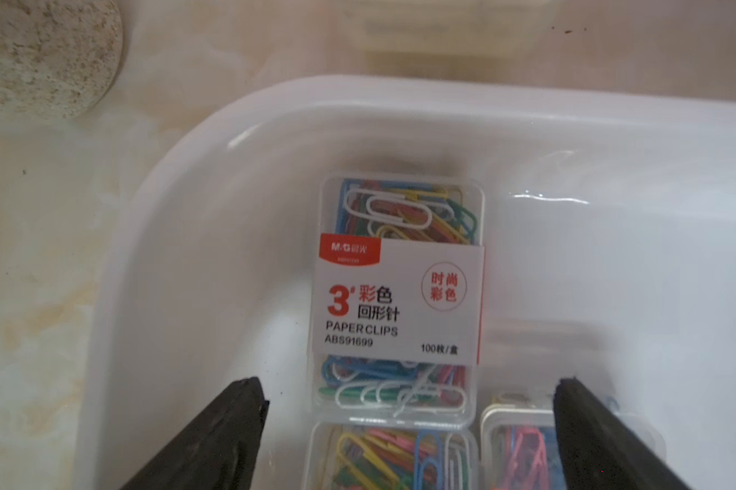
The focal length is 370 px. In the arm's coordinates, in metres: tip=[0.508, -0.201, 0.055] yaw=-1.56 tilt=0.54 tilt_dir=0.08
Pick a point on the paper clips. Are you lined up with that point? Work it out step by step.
Paper clips: at (399, 299)
Going straight down, the gripper lands at: (400, 385)
Offset right in the image ≈ 0.000 m
Offset up in the image ≈ 0.023 m
Image right, in the arm's axes = (cos(yaw), sin(yaw)) = (cos(-1.56), sin(-1.56)) = (0.011, -1.000)
Image up, in the arm's axes = (-sin(yaw), cos(yaw)) = (1.000, 0.011)
Move = offset right · image right + offset up · image up = 0.000 · (0.011, -1.000) + 0.023 · (1.000, 0.011) = (0.023, 0.000) m
Target = tip + move = (0.508, -0.201) + (0.023, 0.000) = (0.531, -0.201) m
Distance to move = √(0.023² + 0.000²) = 0.023 m
Lined up (within 0.02 m)? 0.023 ≥ 0.02, so no
